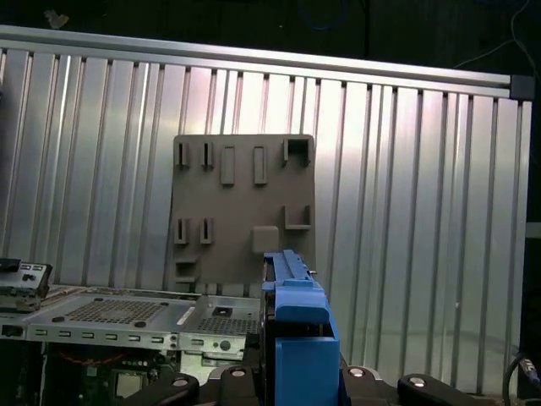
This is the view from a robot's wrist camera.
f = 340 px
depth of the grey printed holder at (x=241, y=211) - 486 millimetres
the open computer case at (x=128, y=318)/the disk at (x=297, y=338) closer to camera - The disk
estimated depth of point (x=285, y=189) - 489 millimetres
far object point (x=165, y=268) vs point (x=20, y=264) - Point (x=165, y=268)
